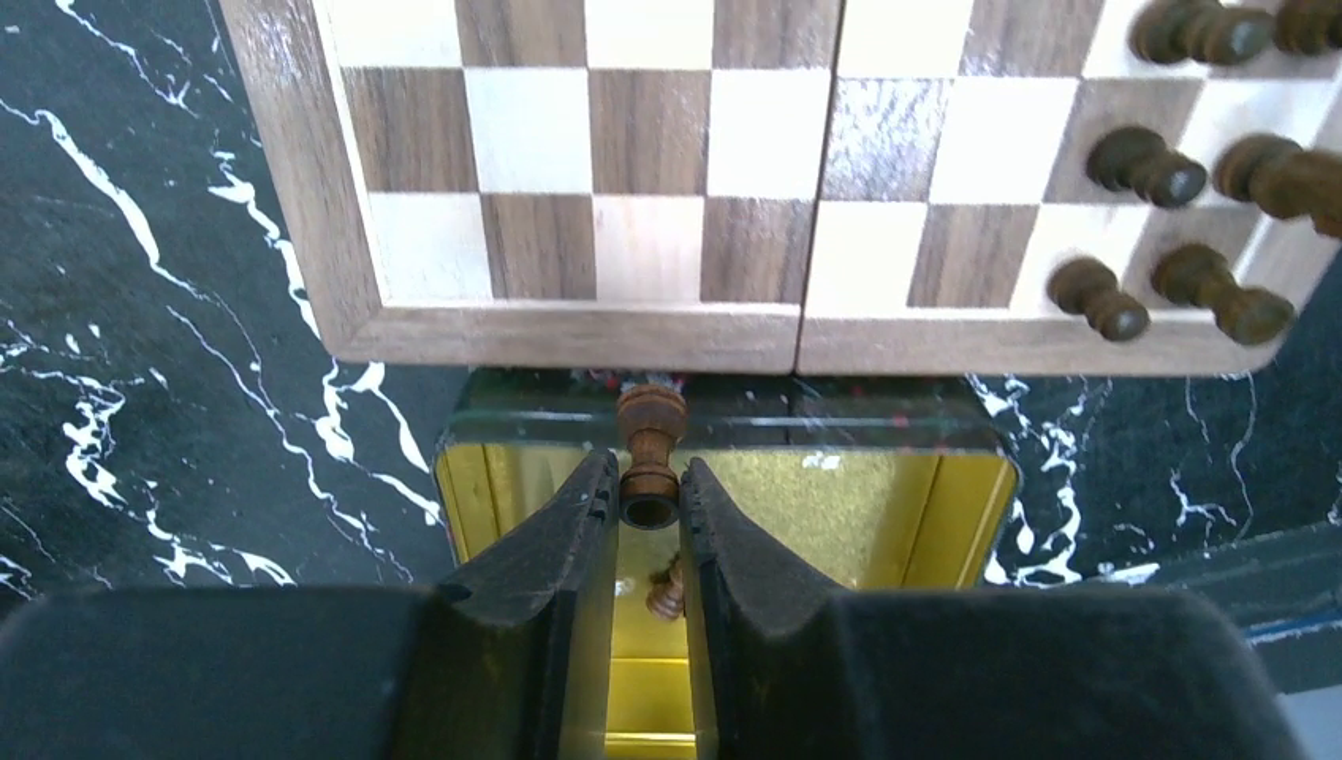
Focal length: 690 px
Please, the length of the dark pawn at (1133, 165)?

2.7cm

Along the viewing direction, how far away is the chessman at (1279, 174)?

15.4cm

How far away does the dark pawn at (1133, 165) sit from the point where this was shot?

15.9cm

